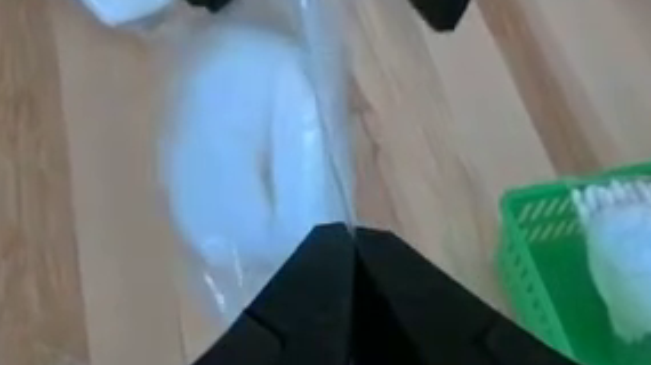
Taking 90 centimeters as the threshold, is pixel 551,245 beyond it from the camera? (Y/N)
N
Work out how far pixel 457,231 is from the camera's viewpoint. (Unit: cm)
approximately 40.3 centimeters
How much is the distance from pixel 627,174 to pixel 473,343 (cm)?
approximately 31.8 centimeters
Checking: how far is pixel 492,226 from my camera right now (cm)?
approximately 40.7 centimeters
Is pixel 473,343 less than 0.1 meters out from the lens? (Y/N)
Y
